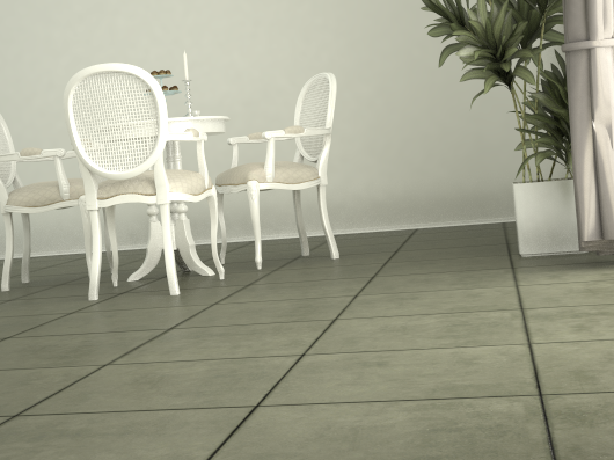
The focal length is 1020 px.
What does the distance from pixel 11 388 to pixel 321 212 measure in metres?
3.13

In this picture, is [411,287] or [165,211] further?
[165,211]

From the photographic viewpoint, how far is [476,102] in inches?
293

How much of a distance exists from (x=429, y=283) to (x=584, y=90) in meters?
1.03

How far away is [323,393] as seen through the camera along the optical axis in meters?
2.40

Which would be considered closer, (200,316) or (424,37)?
(200,316)

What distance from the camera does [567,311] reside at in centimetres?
328

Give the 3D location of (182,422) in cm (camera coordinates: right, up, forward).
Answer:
(-27, -41, 223)

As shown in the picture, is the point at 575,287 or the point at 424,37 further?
the point at 424,37

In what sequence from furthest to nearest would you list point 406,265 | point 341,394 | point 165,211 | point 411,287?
point 406,265 > point 165,211 > point 411,287 > point 341,394

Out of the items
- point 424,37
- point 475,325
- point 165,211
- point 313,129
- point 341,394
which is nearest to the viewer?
point 341,394

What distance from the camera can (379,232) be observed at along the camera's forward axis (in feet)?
24.7

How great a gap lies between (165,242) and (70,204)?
0.97m

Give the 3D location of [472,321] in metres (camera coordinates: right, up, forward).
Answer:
(0.51, -0.28, 3.23)

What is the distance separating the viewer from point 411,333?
3.11m

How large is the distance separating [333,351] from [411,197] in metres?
4.76

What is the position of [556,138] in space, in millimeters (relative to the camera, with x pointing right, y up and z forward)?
(1213, 447, 4991)

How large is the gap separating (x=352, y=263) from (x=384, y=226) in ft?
7.52

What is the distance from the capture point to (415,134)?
297 inches

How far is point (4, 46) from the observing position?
26.4ft

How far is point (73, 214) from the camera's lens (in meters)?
8.06

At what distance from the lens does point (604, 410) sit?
205cm

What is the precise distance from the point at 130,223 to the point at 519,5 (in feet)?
12.7
